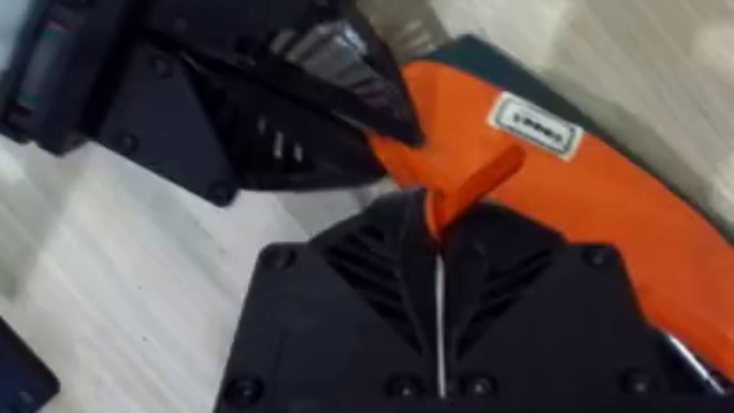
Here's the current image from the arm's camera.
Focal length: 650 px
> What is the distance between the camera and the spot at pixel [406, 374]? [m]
About 0.115 m from the camera.
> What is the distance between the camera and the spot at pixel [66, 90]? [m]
About 0.207 m from the camera.
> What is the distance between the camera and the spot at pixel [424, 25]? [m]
About 0.302 m from the camera.
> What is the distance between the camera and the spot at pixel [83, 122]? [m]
About 0.218 m from the camera.
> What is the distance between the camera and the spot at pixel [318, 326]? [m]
About 0.128 m from the camera.
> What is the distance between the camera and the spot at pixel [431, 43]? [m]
About 0.304 m from the camera.
